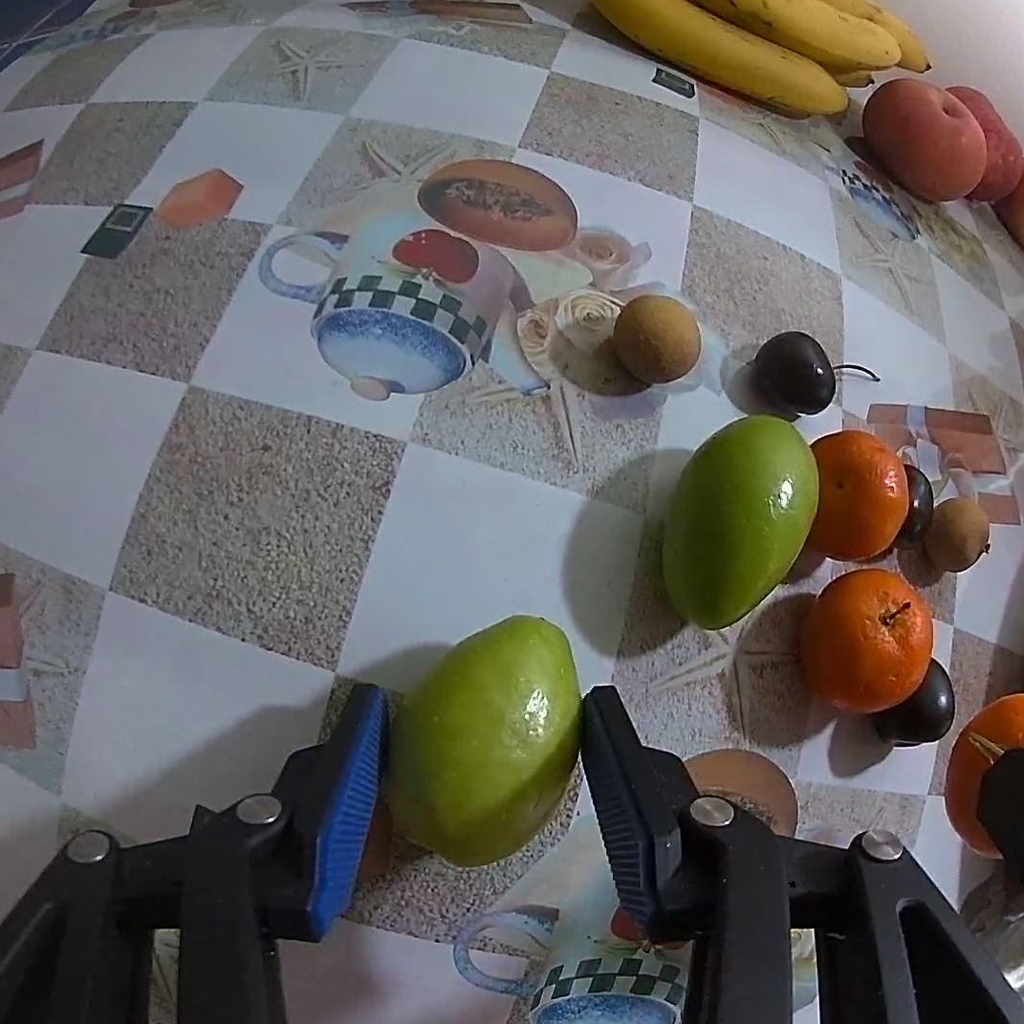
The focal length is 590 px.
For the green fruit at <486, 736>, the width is 3.7 centimetres.
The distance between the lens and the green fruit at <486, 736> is 10.4 centimetres.
